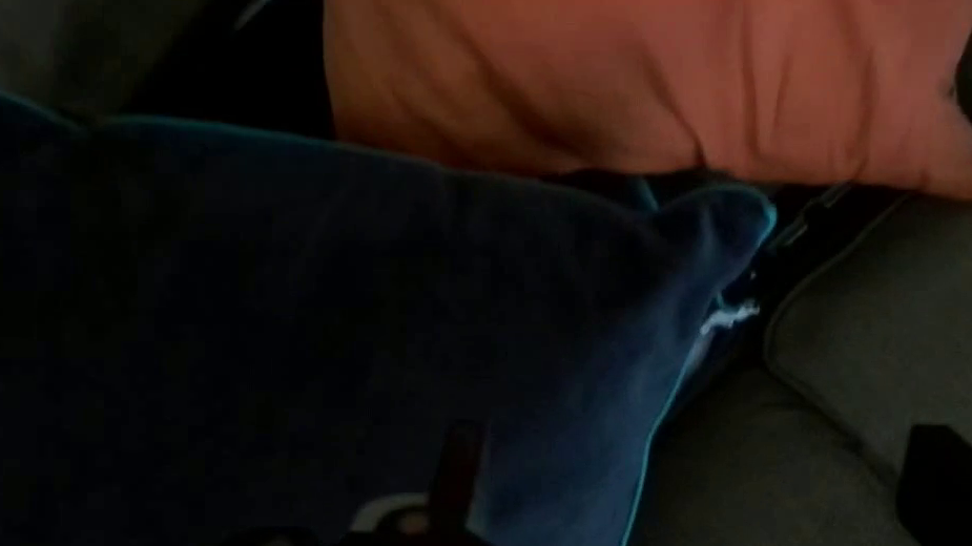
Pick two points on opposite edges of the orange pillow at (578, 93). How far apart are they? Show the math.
Actual span ≈ 31.5 cm
Endpoints: (331, 93), (951, 93)
Apparent span = 951 - 331 = 620 px
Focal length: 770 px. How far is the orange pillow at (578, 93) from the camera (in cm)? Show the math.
Depth = focal length × actual span / apparent span = 770 × 31.5 / 620 = 39.1 cm
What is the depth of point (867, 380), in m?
0.51
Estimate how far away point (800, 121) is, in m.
0.40
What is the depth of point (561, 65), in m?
0.34
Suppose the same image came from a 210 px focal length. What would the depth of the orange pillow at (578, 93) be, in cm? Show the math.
Depth = focal length × actual span / apparent span = 210 × 31.5 / 620 = 10.7 cm
